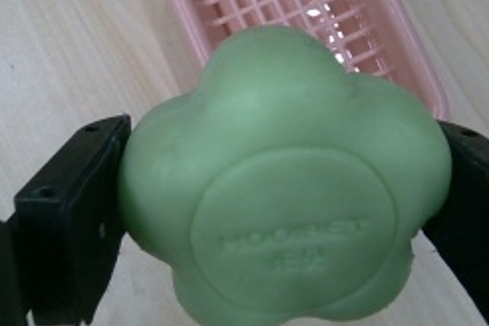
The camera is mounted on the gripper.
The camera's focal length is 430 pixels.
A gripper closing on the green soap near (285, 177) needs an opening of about 6 cm.
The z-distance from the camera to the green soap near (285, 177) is 7 cm.
